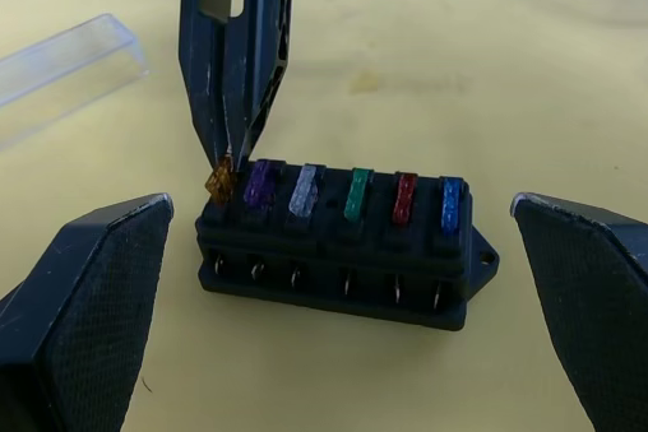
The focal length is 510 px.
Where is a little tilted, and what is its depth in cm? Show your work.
Location: (220, 180)
Opposite edges: (212, 199), (232, 165)
Apparent span = sqrt((232 - 212)**2 + (199 - 165)**2) = 39 px
True span ~ 1.3 cm
Depth = focal length * true span / apparent span = 510 * 1.3 / 39 = 17.0 cm
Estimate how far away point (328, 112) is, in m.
0.238
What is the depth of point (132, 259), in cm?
8.2
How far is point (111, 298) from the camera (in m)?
0.073
